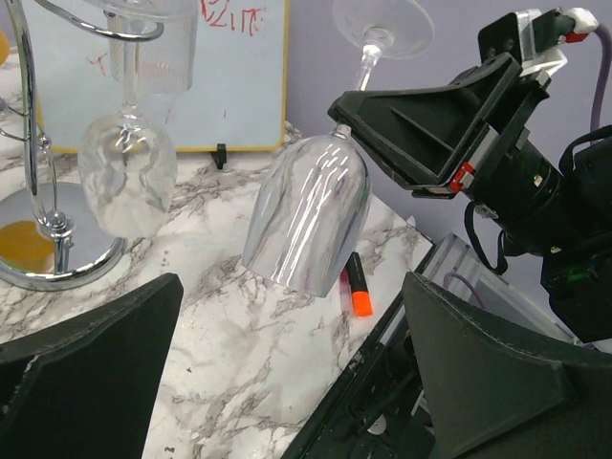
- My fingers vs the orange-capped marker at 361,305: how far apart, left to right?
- I'd say 83mm to the right.
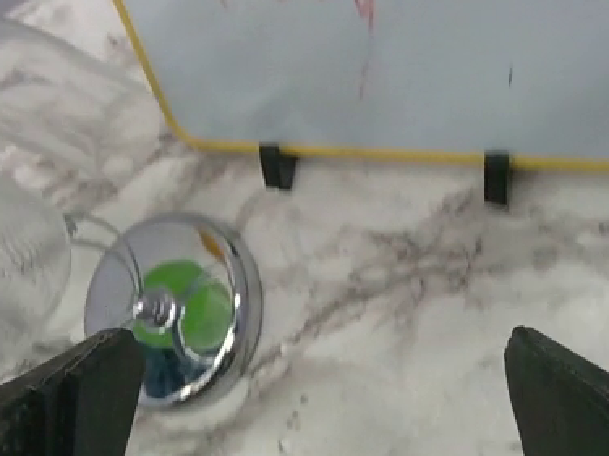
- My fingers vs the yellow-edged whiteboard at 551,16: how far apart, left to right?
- I'd say 105mm to the right.
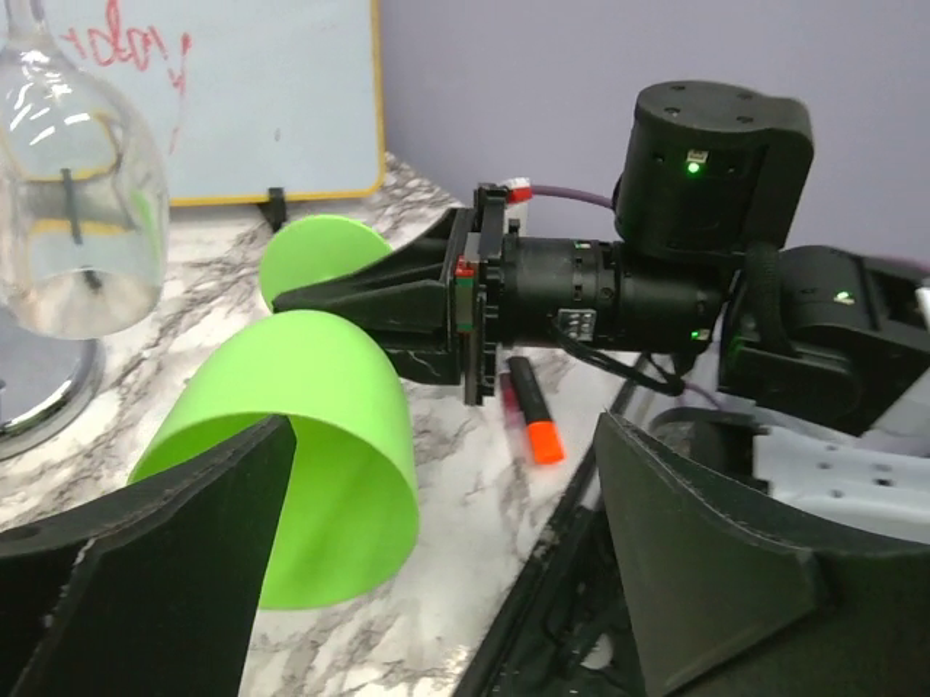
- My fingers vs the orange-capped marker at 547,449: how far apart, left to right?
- I'd say 71mm to the right.
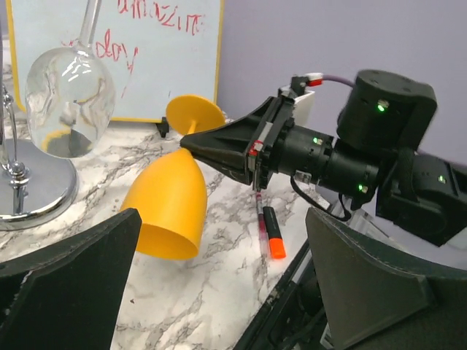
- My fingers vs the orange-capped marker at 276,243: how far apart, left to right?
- I'd say 78mm to the right.
